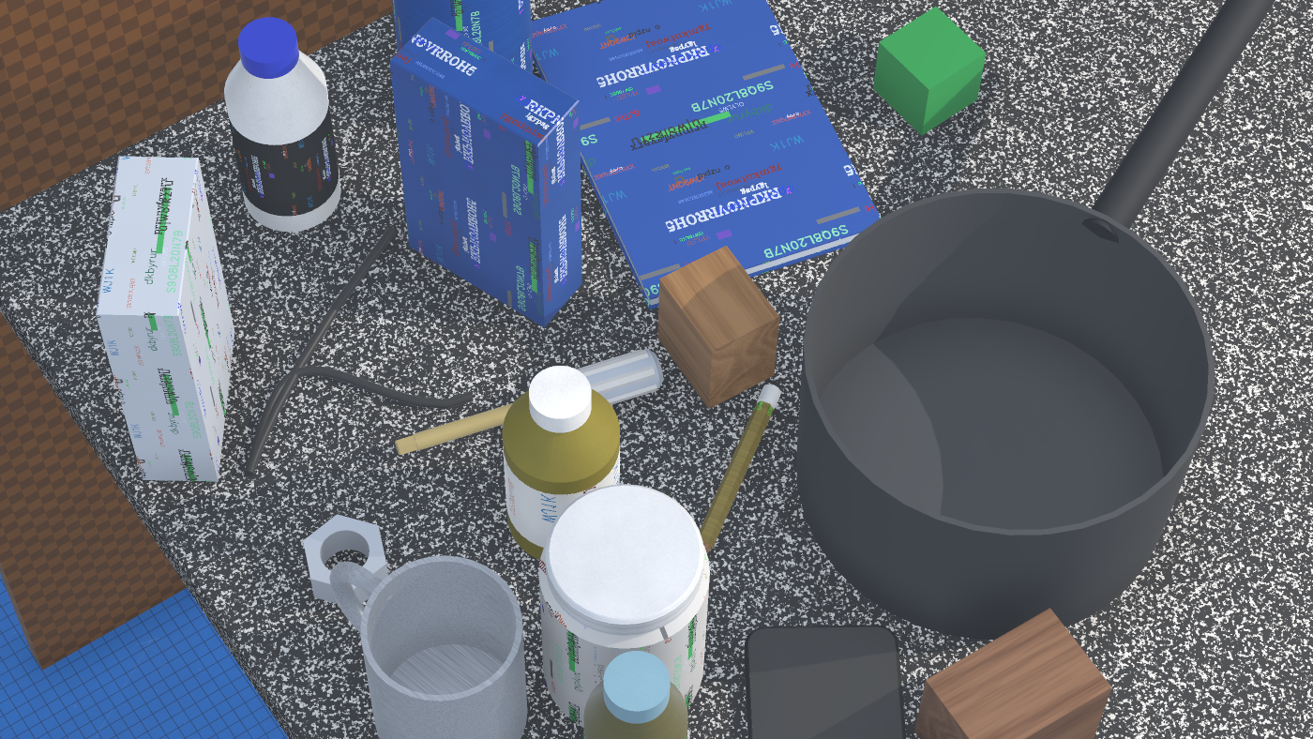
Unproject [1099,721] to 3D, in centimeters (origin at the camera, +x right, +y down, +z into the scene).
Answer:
(21.6, 17.1, 135.8)

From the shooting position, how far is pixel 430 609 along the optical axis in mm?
1357

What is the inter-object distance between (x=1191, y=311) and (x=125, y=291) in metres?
0.518

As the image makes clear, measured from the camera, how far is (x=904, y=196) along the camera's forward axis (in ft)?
5.076

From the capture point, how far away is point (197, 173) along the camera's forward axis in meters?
1.357

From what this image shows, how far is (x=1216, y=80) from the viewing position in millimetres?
1431

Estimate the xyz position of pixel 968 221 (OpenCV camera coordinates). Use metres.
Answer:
(0.160, -0.076, 1.427)

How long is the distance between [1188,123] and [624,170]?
1.026ft

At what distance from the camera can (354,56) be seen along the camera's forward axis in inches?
62.74

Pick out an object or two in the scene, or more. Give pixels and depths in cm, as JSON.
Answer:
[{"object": "pot", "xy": [1010, 388], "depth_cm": 147.7}, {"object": "cube", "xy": [928, 70], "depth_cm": 154.1}]

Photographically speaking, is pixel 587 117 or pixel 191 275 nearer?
pixel 191 275

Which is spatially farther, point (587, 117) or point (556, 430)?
point (587, 117)

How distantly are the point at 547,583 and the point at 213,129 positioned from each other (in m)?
0.407

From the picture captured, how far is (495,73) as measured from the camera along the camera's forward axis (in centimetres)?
138.2

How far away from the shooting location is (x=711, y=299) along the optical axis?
4.725 ft

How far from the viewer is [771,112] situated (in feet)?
5.129

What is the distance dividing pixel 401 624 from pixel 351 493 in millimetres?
111

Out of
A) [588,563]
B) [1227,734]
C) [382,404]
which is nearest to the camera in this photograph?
[588,563]
